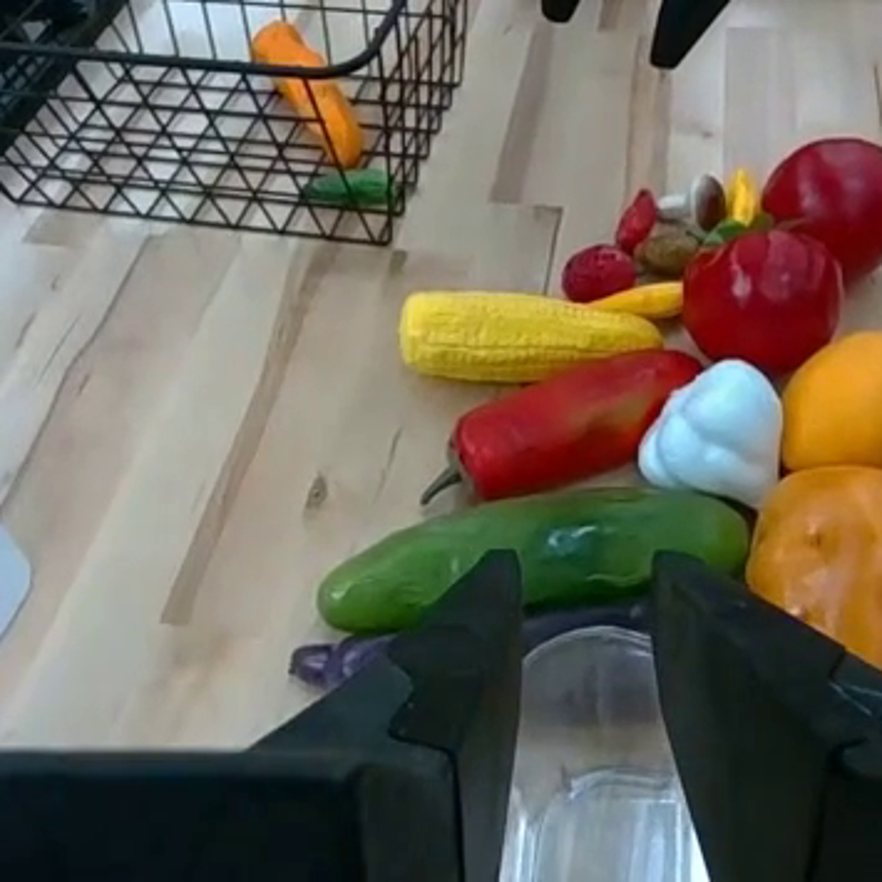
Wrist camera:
Prompt: in the photo, which way should the gripper shift sideways to get out of the way of the yellow vegetable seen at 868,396?
Response: left

Prompt: which way must the green cucumber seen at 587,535 travel sideways to end up centred in the photo?
Response: left

Prompt: Which way along the image's horizontal axis does the yellow corn cob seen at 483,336 need to go to meet the yellow vegetable? Reply with left or right.
Response: right

Prompt: Hey, how would you shift the yellow vegetable seen at 868,396 so it ends up where the long red pepper seen at 560,431 is? Use the camera's left/right, up/down and forward/back. I need it in inches. Positive means right and down and forward.
Response: (-5, +1, +1)

Prompt: Regarding the picture, is the green cucumber down or up from the yellow vegetable?
Response: down

